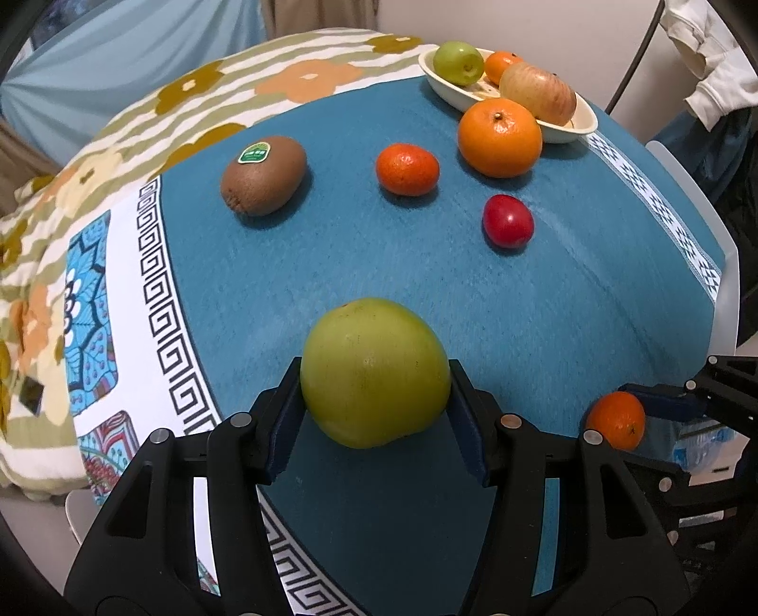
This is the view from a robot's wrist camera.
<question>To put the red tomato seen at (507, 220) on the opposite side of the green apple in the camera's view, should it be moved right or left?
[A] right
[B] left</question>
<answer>B</answer>
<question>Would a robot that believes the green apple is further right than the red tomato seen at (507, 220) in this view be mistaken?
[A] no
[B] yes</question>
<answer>B</answer>
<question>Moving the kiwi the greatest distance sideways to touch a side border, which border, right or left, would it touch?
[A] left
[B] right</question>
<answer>B</answer>
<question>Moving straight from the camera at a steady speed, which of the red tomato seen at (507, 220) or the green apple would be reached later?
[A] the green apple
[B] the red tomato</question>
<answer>B</answer>
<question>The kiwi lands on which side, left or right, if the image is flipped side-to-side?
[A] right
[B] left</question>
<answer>A</answer>
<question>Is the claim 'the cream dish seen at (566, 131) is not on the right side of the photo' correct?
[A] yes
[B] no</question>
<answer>B</answer>
